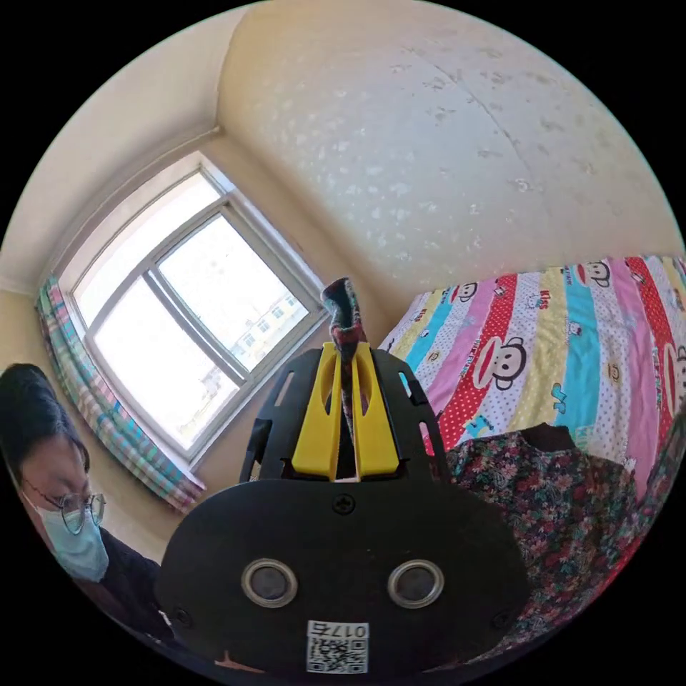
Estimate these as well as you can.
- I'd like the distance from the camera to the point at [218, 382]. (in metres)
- Close to 1.212 metres.
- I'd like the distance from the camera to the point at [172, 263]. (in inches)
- Roughly 40.8 inches.
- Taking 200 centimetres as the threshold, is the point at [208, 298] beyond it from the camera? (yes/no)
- no
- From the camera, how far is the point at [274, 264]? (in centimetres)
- That's 133.5 centimetres.
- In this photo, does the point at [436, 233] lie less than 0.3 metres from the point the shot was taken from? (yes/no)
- no
